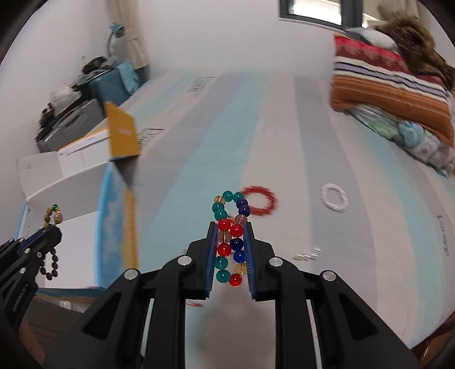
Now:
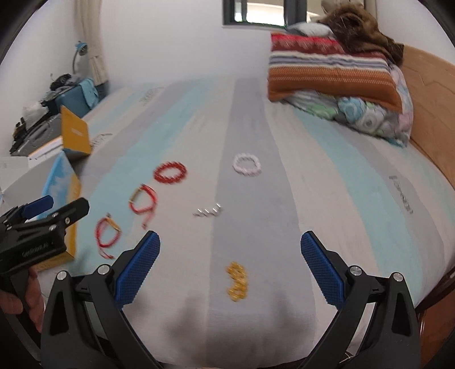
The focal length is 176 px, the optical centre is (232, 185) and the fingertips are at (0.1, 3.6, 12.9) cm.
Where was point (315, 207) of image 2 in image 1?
[389, 251]
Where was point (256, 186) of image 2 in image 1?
[345, 226]
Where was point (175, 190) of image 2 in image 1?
[268, 225]
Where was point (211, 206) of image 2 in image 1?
[310, 250]
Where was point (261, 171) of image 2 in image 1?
[348, 208]
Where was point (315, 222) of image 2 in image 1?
[390, 266]
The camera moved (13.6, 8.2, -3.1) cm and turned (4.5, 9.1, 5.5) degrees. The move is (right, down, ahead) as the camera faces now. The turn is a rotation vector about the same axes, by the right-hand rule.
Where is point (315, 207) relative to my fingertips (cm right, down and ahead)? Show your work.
Match in image 1: (389, 251)
Lens distortion: too large to triangulate
Depth ≈ 30.6 cm
Right of the camera ≈ 15.9 cm
Down from the camera ≈ 4.3 cm
From the fingertips = (right, down, depth) - fingertips = (15.9, 4.3, 30.6) - (0.1, 3.6, 12.9) = (15.8, 0.7, 17.7) cm
If I closed now, would that point be between the fingertips? no
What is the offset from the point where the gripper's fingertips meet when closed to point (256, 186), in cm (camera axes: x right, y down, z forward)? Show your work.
Match in image 1: (345, 226)
Lens distortion: too large to triangulate
Depth ≈ 34.5 cm
Right of the camera = (x - centre x) · depth / focal length = (256 - 232) · 34.5 / 176 = 4.7 cm
Down from the camera = (y - centre y) · depth / focal length = (186 - 185) · 34.5 / 176 = 0.2 cm
From the fingertips = (right, down, depth) - fingertips = (4.7, 0.2, 34.5) - (0.1, 3.6, 12.9) = (4.6, -3.4, 21.6) cm
If I closed now, would that point be between the fingertips? no
